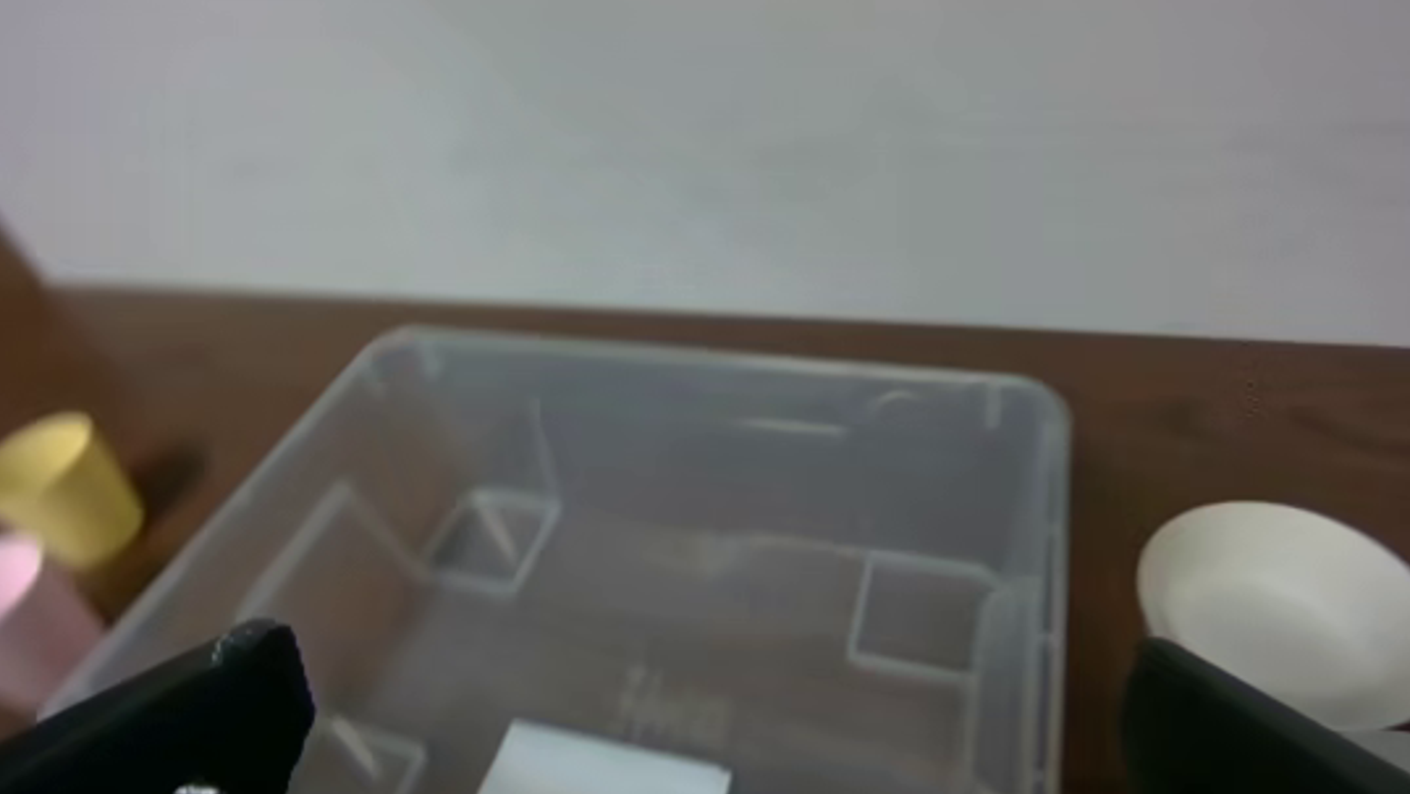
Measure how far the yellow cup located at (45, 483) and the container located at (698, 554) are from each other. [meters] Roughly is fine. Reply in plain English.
I'd say 0.44 m.
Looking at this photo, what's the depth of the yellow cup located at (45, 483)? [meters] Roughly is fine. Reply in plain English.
Around 0.56 m.
